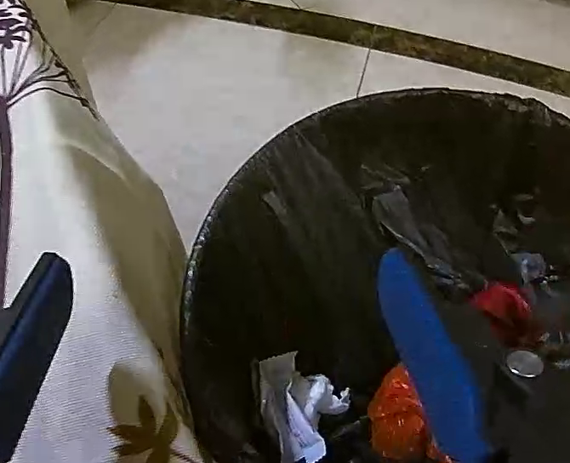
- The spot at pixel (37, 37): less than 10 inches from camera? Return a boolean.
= true
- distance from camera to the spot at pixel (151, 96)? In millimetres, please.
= 1036
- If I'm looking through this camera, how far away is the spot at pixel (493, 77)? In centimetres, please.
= 109.1
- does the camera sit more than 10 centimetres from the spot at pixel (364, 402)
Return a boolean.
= true
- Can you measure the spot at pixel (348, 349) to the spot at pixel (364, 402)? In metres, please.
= 0.034
